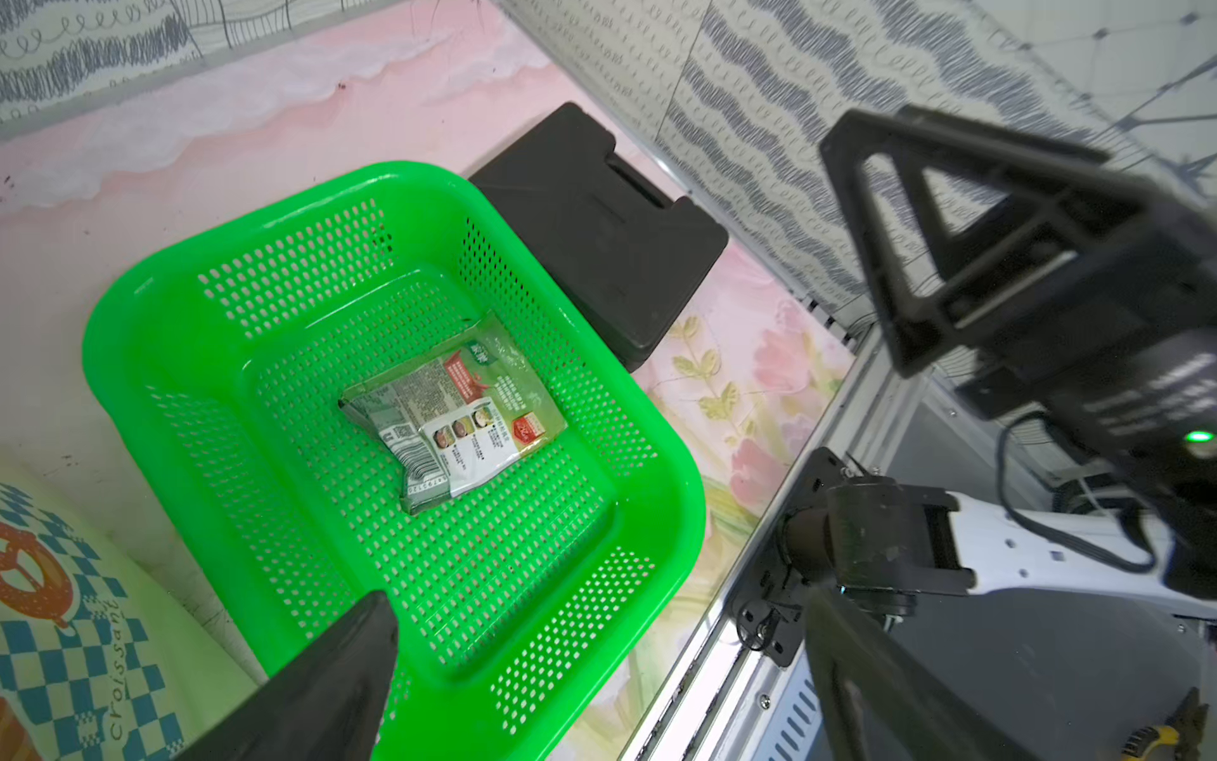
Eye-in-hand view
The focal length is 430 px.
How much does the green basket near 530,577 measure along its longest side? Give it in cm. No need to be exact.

37 cm or so.

